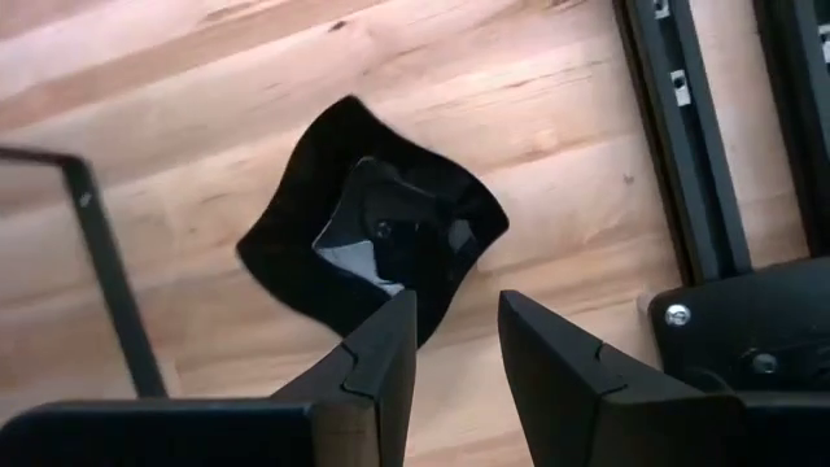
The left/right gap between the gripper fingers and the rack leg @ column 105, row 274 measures 18.1 cm to the left.
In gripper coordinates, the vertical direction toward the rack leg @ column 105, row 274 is down.
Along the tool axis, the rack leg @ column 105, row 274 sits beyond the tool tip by 10.5 cm.
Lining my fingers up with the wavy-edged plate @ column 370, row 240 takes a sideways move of 3.6 cm to the left.
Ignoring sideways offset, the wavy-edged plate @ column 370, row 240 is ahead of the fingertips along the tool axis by 9.6 cm.
